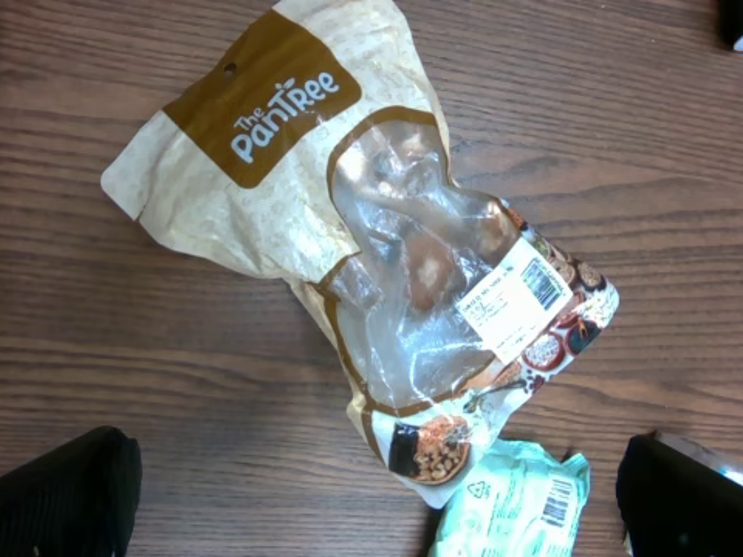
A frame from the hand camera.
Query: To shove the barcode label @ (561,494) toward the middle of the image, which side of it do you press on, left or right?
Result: right
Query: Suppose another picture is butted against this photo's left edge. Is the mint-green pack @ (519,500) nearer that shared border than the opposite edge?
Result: no
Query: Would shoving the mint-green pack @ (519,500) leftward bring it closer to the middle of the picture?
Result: yes
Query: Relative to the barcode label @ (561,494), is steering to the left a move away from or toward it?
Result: away from
